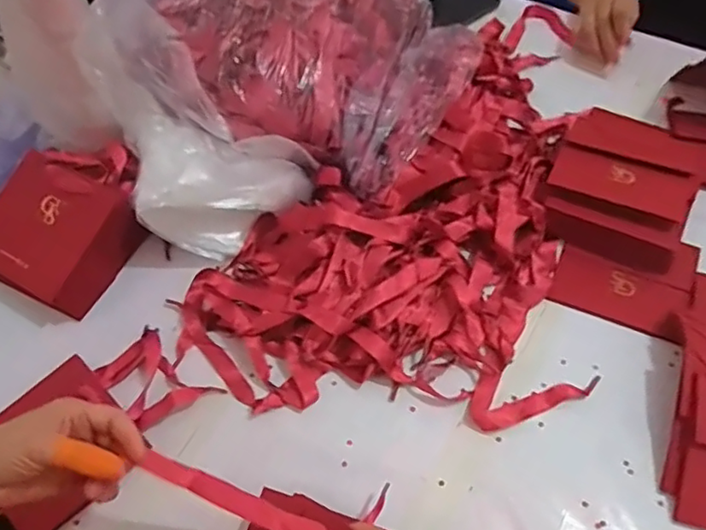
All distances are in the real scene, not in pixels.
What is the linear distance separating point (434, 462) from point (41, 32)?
1.989 feet

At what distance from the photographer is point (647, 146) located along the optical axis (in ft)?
2.491

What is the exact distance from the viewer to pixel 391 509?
1.771ft

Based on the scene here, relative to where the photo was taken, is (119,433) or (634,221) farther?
(634,221)

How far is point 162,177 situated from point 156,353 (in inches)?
7.53

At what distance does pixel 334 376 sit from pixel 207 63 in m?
0.375

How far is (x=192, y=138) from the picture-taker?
677 mm

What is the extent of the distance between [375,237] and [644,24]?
0.862 meters

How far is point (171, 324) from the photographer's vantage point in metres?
0.648

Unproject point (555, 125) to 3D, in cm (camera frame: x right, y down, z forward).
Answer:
(25.5, -17.5, 81.5)

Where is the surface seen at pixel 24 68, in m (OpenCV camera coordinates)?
(-0.378, -0.222, 0.670)

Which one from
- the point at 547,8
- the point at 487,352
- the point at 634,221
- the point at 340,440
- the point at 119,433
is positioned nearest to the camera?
the point at 119,433

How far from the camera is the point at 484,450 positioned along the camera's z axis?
0.574m

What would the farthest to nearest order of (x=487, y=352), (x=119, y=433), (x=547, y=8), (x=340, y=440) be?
(x=547, y=8)
(x=487, y=352)
(x=340, y=440)
(x=119, y=433)

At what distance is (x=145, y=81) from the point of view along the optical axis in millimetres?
660

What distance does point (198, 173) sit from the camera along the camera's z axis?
2.197 ft

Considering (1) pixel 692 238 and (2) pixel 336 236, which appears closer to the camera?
(2) pixel 336 236

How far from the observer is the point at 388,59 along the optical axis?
73.0 cm

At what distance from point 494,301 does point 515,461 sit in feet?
0.597

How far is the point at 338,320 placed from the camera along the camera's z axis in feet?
1.953

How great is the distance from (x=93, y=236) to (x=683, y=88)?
0.800m

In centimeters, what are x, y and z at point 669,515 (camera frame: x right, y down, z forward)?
(28.2, 22.6, 54.4)

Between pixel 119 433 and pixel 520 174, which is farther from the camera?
pixel 520 174
